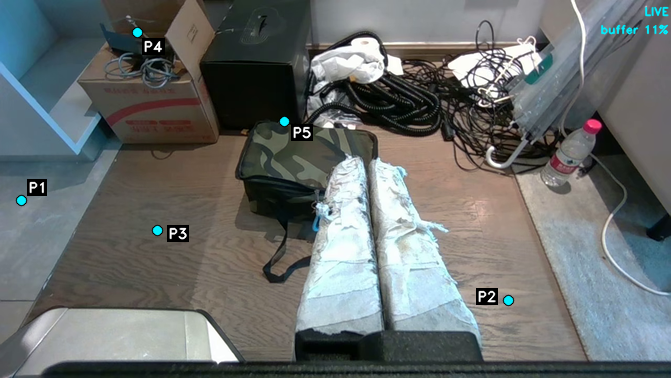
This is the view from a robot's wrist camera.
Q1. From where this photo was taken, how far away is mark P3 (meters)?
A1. 0.880

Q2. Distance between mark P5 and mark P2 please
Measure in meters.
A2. 0.767

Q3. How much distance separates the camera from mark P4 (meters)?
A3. 1.010

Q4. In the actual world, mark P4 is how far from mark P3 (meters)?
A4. 0.608

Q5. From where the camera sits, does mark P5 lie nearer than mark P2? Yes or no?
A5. no

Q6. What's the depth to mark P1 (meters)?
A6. 0.942

